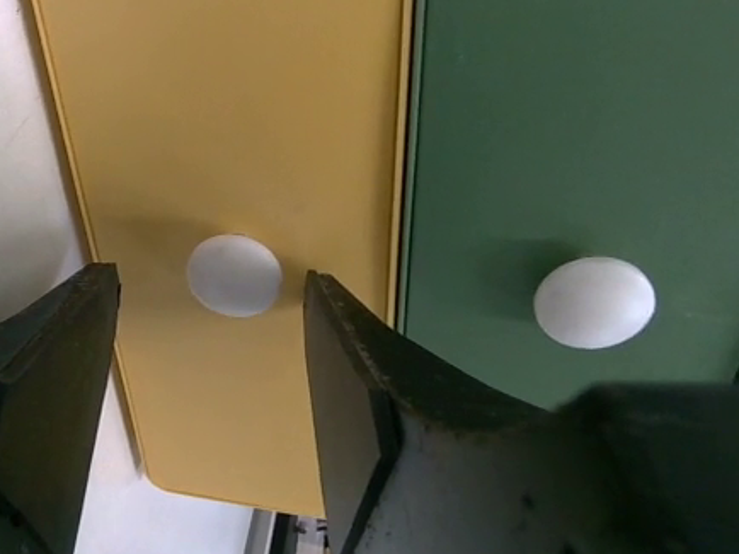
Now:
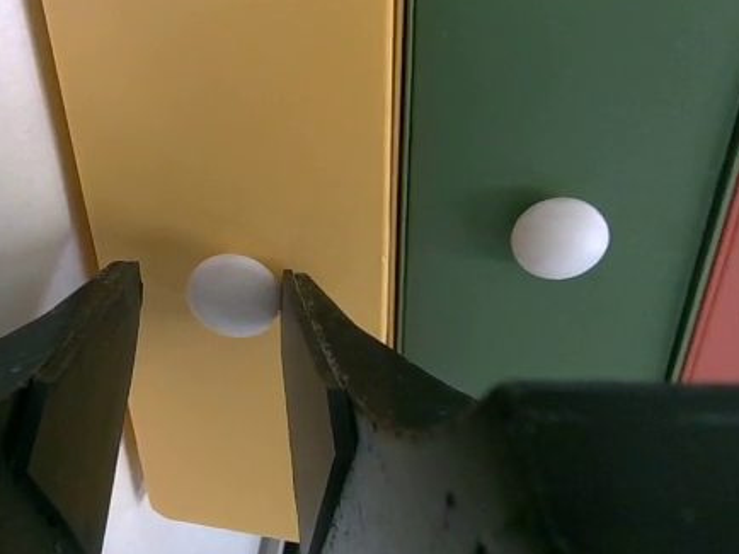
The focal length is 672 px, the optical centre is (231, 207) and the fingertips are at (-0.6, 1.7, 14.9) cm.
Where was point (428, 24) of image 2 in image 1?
[444, 41]
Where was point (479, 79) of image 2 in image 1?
[505, 110]
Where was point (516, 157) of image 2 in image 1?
[546, 207]
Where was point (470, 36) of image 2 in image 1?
[497, 57]
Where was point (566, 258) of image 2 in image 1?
[601, 327]
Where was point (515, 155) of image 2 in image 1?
[544, 204]
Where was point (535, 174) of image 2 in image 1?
[567, 227]
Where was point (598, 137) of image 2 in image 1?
[649, 184]
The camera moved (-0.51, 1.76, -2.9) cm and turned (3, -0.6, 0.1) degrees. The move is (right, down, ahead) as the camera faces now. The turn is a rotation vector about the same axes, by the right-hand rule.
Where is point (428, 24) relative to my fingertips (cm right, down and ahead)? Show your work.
Match in image 1: (444, 41)
Lens distortion: small
Corrected for the turn = (444, 41) rotated by (-3, 0.6, -0.1) degrees = (449, 77)
Disparity in y = 77 - 24 = 53 px
Pixels from centre = 77 - 207 = -130 px
Depth = (focal length × move down - pixels from centre × move ahead) / disparity = (672 × 1.76 - (-130) × (-2.9)) / 53 = (1182.72 - 377) / 53 = 805.72 / 53 = 15.2 cm
Right of the camera = (x - centre x) × depth / focal length = (428 - 231) × 15.2 / 672 = 4.5 cm
Down from the camera = (y - centre y) × depth / focal length = (24 - 207) × 15.2 / 672 = -4.1 cm
Offset = (right, down, depth) - fingertips = (4.5, -4.1, 15.2) - (-0.6, 1.7, 14.9) = (5.1, -5.8, 0.3) cm
Between the fingers? no
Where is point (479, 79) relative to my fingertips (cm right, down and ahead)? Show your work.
Match in image 1: (505, 110)
Lens distortion: small
Corrected for the turn = (505, 110) rotated by (-3, 0.6, -0.1) degrees = (511, 145)
Disparity in y = 145 - 79 = 66 px
Pixels from centre = 145 - 207 = -62 px
Depth = (focal length × move down - pixels from centre × move ahead) / disparity = (672 × 1.76 - (-62) × (-2.9)) / 66 = (1182.72 - 179.8) / 66 = 1002.92 / 66 = 15.2 cm
Right of the camera = (x - centre x) × depth / focal length = (479 - 231) × 15.2 / 672 = 5.6 cm
Down from the camera = (y - centre y) × depth / focal length = (79 - 207) × 15.2 / 672 = -2.9 cm
Offset = (right, down, depth) - fingertips = (5.6, -2.9, 15.2) - (-0.6, 1.7, 14.9) = (6.2, -4.6, 0.3) cm
Between the fingers? no
